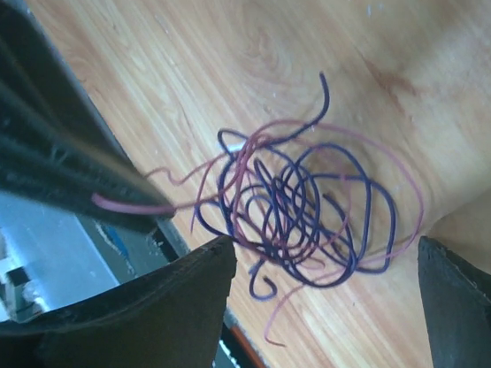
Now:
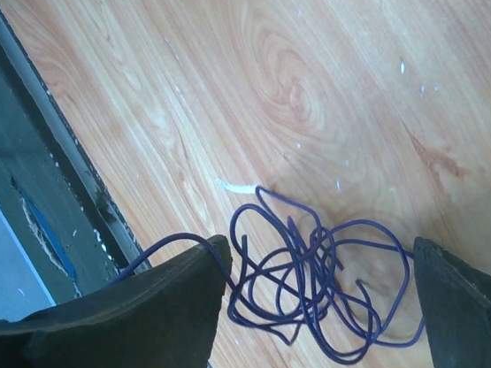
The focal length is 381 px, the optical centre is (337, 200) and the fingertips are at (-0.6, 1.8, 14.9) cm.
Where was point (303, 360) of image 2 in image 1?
[311, 309]
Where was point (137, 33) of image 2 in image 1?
[134, 16]
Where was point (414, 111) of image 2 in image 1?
[365, 36]
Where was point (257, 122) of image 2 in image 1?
[237, 79]
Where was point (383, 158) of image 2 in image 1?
[345, 91]
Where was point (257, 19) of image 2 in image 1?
out of view
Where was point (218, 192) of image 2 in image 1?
[219, 154]
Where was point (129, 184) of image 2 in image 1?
[152, 161]
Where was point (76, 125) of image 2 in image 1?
[108, 118]
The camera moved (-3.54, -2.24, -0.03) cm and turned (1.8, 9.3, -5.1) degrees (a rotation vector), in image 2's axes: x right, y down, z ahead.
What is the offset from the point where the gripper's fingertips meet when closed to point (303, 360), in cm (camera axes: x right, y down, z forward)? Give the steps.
Same point in image 1: (311, 309)
Lens distortion: small
Corrected for the turn = (311, 309) rotated by (-1.8, -9.3, 5.1) degrees = (236, 320)
Shift in x = 236 - 303 = -67 px
Pixels from centre = 236 - 337 = -101 px
Depth = (focal length * move right - pixels from centre * move ahead) / shift = (381 * (-3.54) - (-101) * (-0.03)) / (-67) = (-1348.74 - 3.03) / (-67) = -1351.77 / (-67) = 20.2 cm
Right of the camera = (x - centre x) * depth / focal length = (303 - 337) * 20.2 / 381 = -1.8 cm
Down from the camera = (y - centre y) * depth / focal length = (360 - 200) * 20.2 / 381 = 8.5 cm
From the fingertips = (right, down, depth) - fingertips = (-1.8, 8.5, 20.2) - (-0.6, 1.8, 14.9) = (-1.2, 6.7, 5.3) cm
If I closed now, would that point be between the fingertips? no
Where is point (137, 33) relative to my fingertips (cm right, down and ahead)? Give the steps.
Same point in image 1: (134, 16)
Lens distortion: small
Corrected for the turn = (134, 16) rotated by (-1.8, -9.3, 5.1) degrees = (70, -9)
Shift in x = 70 - 137 = -67 px
Pixels from centre = 70 - 337 = -267 px
Depth = (focal length * move right - pixels from centre * move ahead) / shift = (381 * (-3.54) - (-267) * (-0.03)) / (-67) = (-1348.74 - 8.01) / (-67) = -1356.75 / (-67) = 20.2 cm
Right of the camera ≈ -10.7 cm
Down from the camera ≈ -9.0 cm
From the fingertips = (right, down, depth) - fingertips = (-10.7, -9.0, 20.2) - (-0.6, 1.8, 14.9) = (-10.1, -10.8, 5.3) cm
If I closed now, would that point be between the fingertips? no
